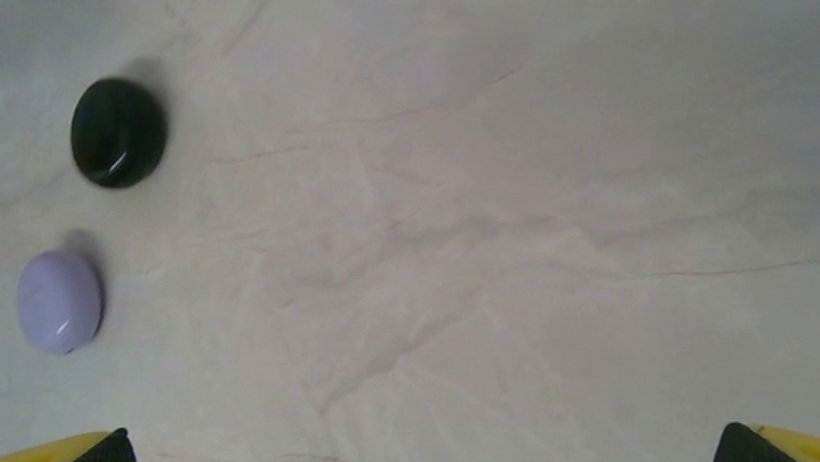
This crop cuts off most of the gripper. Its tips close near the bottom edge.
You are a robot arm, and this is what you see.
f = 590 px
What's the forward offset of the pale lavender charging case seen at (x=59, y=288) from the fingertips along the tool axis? 0.159 m.
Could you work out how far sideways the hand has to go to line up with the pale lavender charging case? 0.163 m left.
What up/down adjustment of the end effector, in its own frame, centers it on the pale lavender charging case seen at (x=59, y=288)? 0.065 m down.
